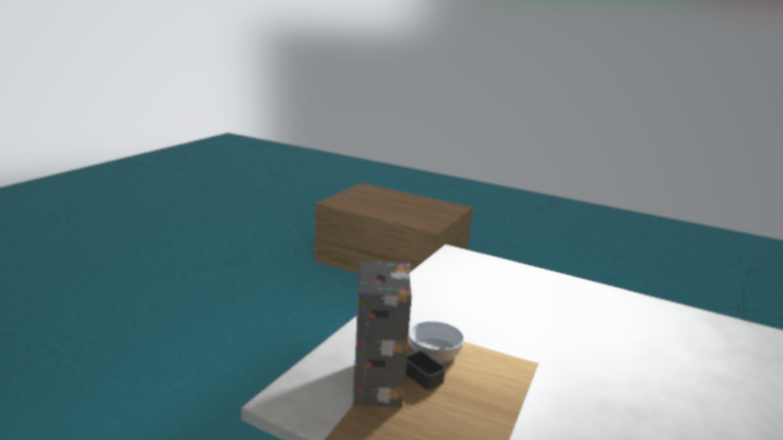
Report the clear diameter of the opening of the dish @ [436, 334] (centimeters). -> 10.8 centimeters.
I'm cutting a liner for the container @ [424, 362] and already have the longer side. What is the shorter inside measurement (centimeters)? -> 4.4 centimeters.
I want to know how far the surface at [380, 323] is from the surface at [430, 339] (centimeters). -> 29.9 centimeters.
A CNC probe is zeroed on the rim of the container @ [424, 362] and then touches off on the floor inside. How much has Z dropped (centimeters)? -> 3.0 centimeters.
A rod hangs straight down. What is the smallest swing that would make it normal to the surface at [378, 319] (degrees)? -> 90°.
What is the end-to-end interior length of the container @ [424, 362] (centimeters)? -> 6.9 centimeters.
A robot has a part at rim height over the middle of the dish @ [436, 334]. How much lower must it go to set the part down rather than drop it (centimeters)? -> 3.6 centimeters.
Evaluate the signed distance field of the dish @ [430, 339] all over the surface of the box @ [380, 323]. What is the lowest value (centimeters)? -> 3.9 centimeters.
